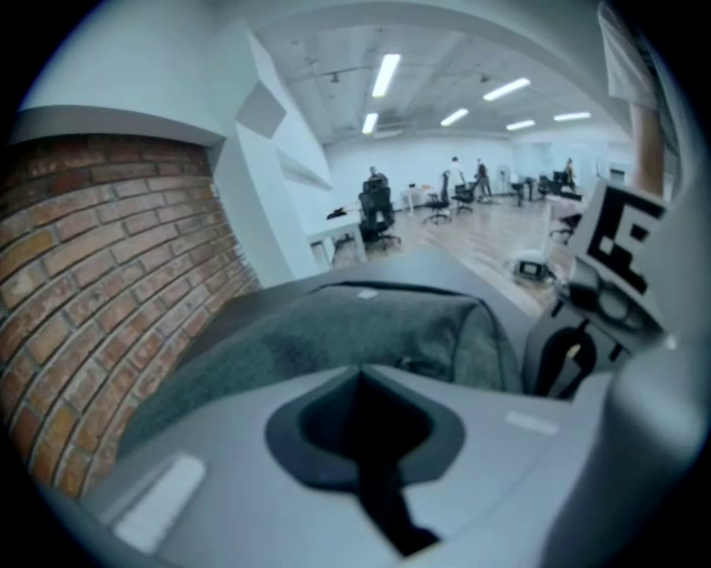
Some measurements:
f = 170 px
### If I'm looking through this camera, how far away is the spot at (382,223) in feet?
8.7 feet

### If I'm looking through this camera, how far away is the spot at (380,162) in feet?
14.1 feet

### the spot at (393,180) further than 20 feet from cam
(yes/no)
no

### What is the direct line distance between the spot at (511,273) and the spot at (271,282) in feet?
7.2 feet

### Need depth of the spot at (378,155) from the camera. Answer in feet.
13.8 feet

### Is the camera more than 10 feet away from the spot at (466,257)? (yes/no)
no

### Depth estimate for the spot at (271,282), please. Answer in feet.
2.7 feet

